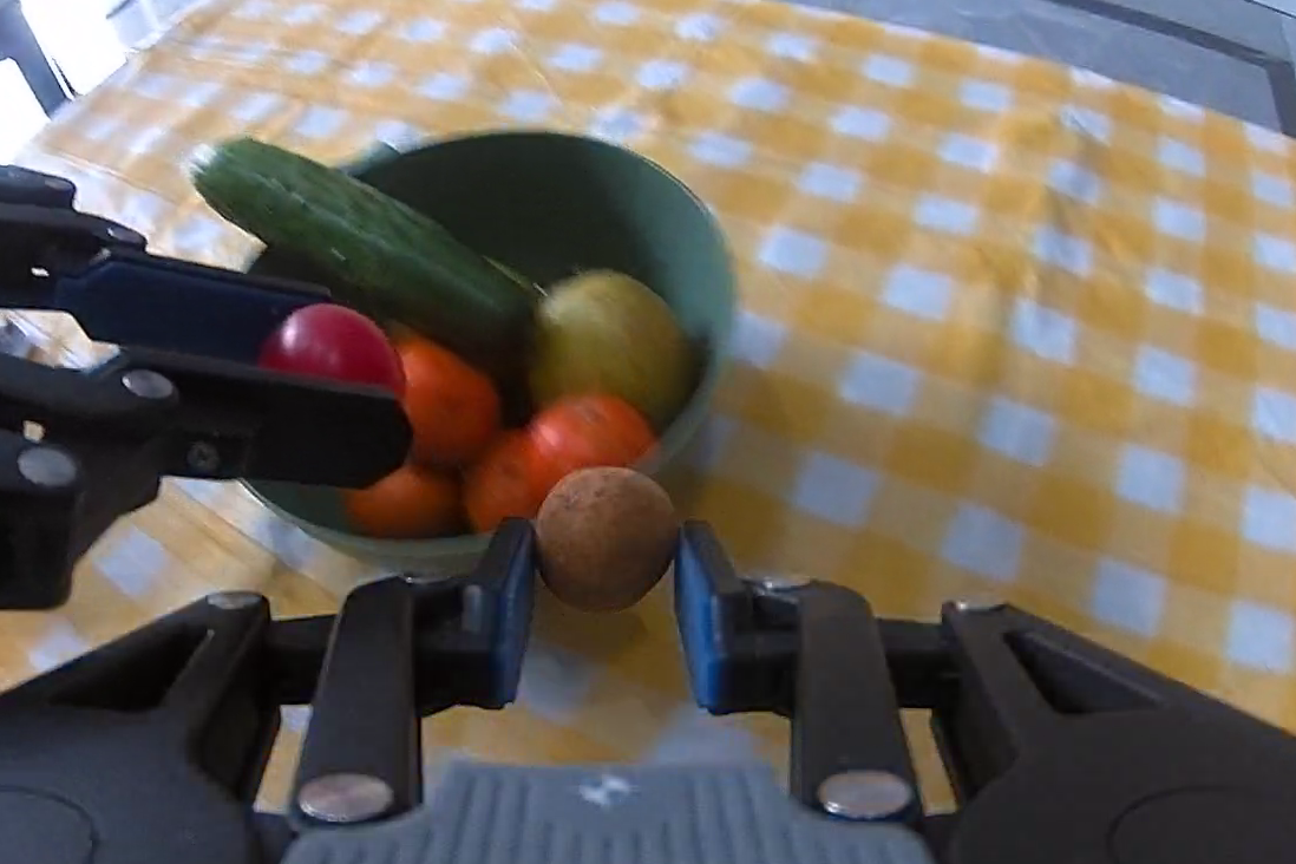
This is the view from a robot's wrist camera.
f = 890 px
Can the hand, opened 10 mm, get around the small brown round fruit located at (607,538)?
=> No.
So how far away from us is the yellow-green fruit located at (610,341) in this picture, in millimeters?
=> About 314 mm.
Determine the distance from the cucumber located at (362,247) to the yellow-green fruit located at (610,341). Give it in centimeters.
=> About 9 cm.
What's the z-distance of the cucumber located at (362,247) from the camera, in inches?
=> About 12 in.
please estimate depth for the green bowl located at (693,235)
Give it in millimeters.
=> About 335 mm.
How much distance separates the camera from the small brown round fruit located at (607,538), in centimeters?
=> About 14 cm.
